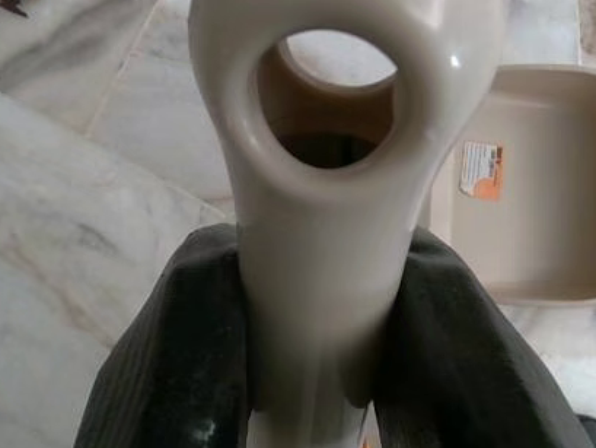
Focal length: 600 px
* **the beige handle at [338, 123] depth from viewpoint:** 6.8 cm.
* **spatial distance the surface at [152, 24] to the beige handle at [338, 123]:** 68.7 cm.
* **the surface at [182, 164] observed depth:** 68.2 cm.
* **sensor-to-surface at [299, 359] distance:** 7.4 cm.
